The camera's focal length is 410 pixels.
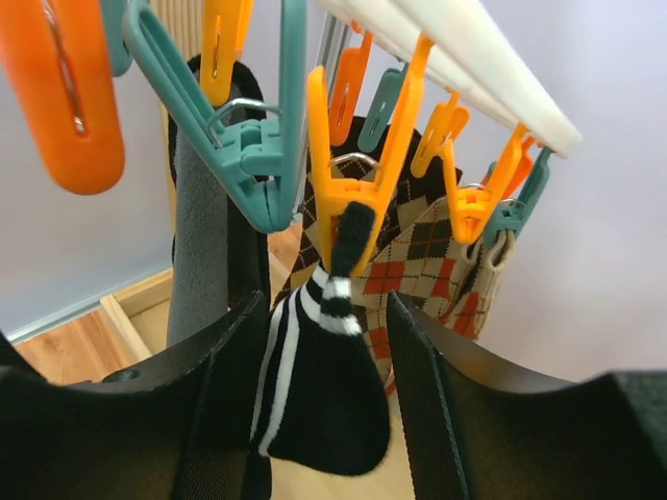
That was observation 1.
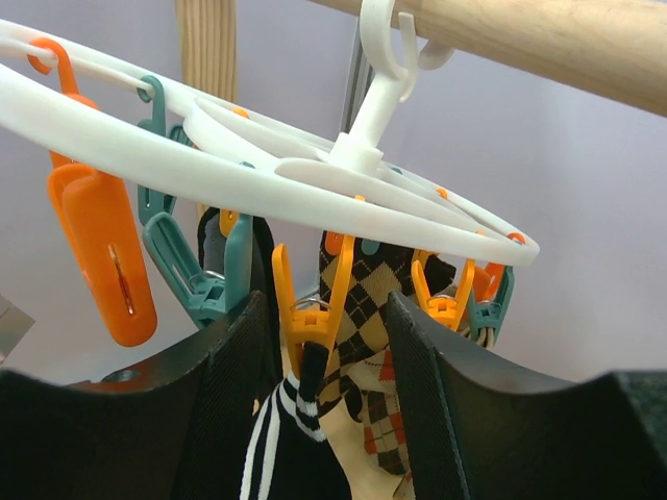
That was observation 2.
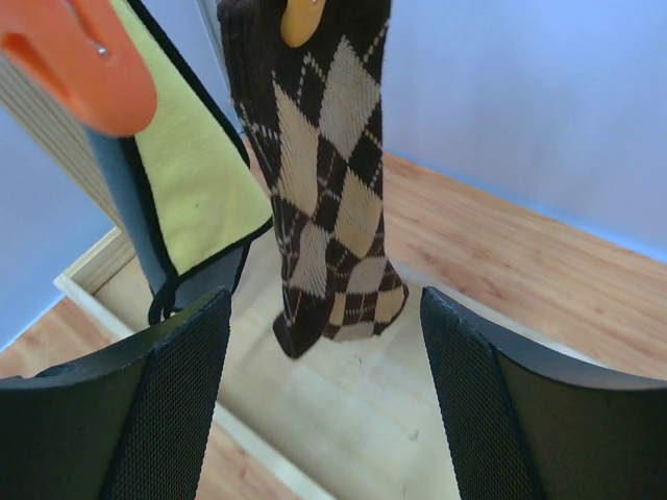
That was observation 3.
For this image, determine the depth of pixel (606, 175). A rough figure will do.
Approximately 44 cm.

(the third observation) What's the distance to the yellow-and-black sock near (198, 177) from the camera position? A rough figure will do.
Approximately 30 cm.

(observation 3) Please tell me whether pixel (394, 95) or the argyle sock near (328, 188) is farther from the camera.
Pixel (394, 95).

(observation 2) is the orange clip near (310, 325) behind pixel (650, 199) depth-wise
No.

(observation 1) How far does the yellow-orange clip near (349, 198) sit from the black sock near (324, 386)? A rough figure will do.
Approximately 6 cm.

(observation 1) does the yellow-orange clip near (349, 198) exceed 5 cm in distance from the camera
Yes.

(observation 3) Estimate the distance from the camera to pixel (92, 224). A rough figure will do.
Approximately 57 cm.

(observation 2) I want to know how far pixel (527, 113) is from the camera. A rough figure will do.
Approximately 47 cm.

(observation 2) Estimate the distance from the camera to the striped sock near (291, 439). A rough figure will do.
Approximately 16 cm.

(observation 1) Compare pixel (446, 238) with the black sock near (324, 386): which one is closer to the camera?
The black sock near (324, 386).

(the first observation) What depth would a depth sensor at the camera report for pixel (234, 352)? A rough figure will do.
Approximately 10 cm.

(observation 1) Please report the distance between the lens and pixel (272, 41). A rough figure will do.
Approximately 55 cm.

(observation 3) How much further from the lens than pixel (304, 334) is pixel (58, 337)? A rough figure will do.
Approximately 28 cm.

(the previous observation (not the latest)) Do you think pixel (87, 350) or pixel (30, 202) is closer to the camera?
Pixel (30, 202).

